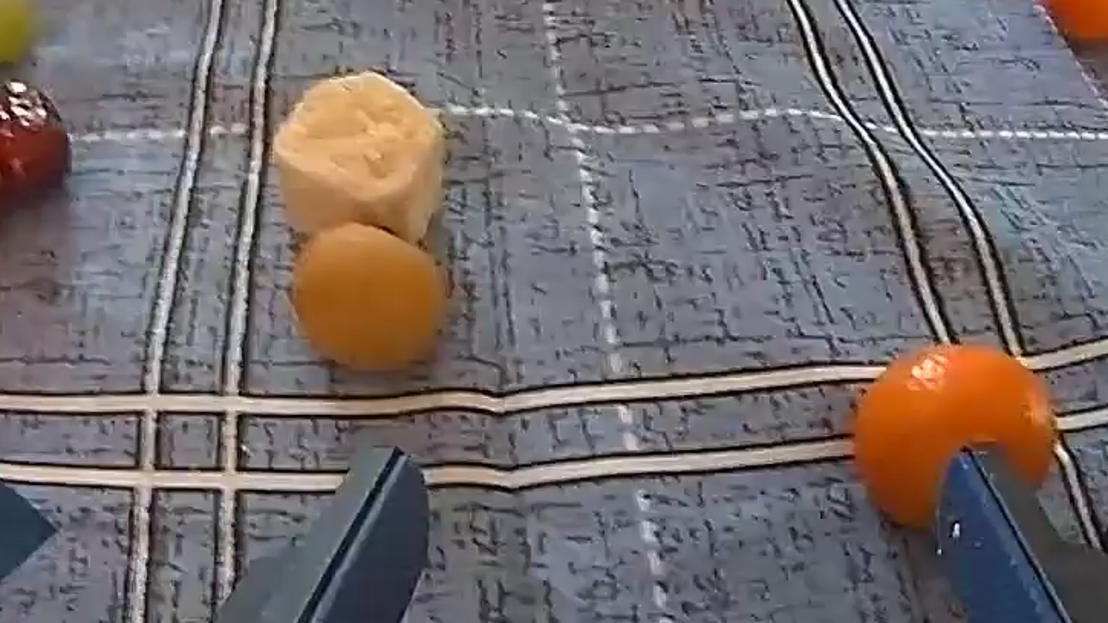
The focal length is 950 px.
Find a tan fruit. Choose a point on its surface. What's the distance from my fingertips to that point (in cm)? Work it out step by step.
Where the fingertips would meet: pixel (680, 458), depth ≈ 13.1 cm
Tan fruit: pixel (364, 290), depth ≈ 18.8 cm
Forward = object depth - fingertip depth = 18.8 - 13.1 = 5.7 cm
Right of the fingertips ≈ -6.5 cm
Down from the fingertips ≈ -1.9 cm
Total distance = √(forward² + right² + down²) = √(5.7² + (-6.5)² + (-1.9)²) = 8.9 cm
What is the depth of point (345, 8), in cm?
29.9
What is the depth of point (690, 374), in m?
0.222
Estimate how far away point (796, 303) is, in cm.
24.9
